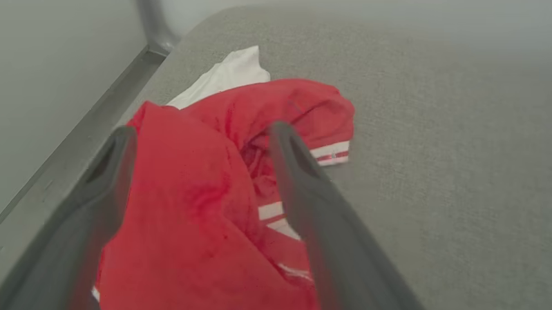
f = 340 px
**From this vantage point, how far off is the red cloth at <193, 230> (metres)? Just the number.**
0.176

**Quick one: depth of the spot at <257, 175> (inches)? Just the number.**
9.7

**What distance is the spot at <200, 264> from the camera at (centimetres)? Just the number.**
16.9

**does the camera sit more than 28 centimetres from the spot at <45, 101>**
Yes.

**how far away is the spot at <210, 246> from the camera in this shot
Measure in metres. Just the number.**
0.177

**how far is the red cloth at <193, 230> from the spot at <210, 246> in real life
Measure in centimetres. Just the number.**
1.2

